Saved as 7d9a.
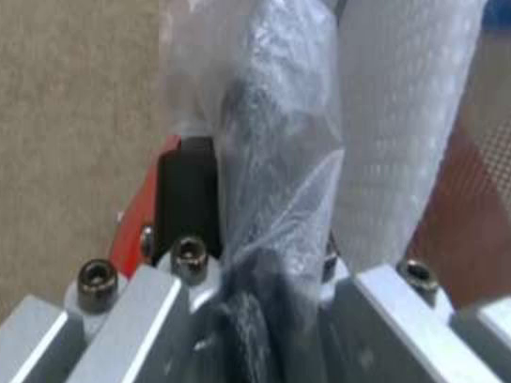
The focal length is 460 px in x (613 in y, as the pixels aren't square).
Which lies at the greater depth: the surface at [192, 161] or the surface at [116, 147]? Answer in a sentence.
The surface at [116, 147] is farther.
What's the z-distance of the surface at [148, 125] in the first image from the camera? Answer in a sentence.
Its depth is about 50.3 centimetres.
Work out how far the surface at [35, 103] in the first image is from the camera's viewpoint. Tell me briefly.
46.6 centimetres or so.
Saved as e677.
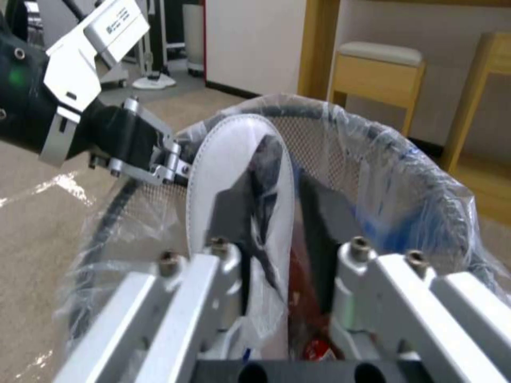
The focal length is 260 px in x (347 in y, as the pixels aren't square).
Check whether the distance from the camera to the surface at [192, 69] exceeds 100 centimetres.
yes
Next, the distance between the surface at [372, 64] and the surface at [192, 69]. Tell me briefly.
Just about 199.7 centimetres.
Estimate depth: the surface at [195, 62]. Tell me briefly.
252.6 centimetres.
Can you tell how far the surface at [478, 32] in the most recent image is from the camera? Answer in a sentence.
It's about 115.3 centimetres away.
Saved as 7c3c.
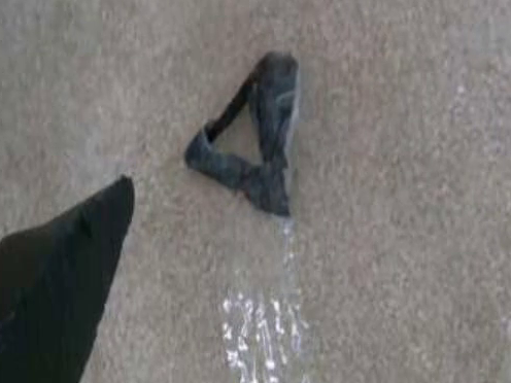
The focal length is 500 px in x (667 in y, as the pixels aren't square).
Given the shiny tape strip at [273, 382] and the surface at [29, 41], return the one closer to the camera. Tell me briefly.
Looks like the shiny tape strip at [273, 382].
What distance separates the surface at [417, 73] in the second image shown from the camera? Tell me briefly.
93.6 centimetres or so.
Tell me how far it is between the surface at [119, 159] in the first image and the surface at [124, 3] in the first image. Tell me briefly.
Close to 16.6 centimetres.
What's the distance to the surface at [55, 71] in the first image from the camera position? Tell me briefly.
Roughly 48.7 centimetres.
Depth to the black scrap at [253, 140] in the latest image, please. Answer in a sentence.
The black scrap at [253, 140] in the latest image sits about 25.1 centimetres away.
